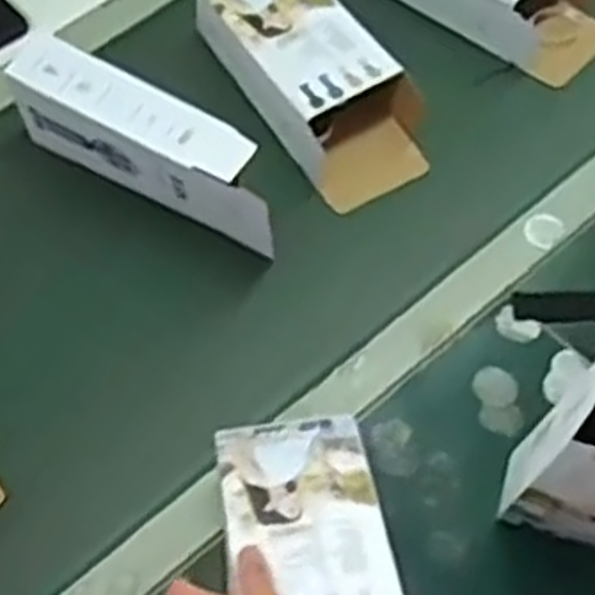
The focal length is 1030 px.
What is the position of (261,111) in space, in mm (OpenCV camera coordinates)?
(-32, -162, 910)

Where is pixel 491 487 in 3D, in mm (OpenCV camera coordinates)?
(137, 136, 743)

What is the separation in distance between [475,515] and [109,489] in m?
0.455

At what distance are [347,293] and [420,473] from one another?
321 millimetres

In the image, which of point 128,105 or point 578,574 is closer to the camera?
point 578,574

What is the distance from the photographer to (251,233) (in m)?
0.825

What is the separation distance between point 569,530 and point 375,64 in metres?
0.405

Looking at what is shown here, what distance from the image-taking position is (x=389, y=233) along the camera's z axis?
1026 mm

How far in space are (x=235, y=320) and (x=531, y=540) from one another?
1.322ft

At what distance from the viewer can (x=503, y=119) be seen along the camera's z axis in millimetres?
985

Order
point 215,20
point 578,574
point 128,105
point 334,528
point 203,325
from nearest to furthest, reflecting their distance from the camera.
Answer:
point 334,528, point 578,574, point 128,105, point 215,20, point 203,325

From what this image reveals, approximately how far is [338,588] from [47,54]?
48.3 cm

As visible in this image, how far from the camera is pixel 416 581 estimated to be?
2.271 feet

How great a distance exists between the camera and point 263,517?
63.7 cm

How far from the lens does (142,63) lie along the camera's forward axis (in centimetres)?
95.9

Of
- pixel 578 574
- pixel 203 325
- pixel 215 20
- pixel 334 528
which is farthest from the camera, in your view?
pixel 203 325

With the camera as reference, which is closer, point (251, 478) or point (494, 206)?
point (251, 478)

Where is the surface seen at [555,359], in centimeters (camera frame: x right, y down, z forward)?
(19.4, 4.8, 80.2)

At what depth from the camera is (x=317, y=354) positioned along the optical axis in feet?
3.428

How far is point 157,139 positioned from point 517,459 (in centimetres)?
35.2

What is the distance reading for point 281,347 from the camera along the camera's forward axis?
1040mm

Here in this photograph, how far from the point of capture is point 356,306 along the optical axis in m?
1.032

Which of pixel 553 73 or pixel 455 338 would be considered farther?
pixel 553 73
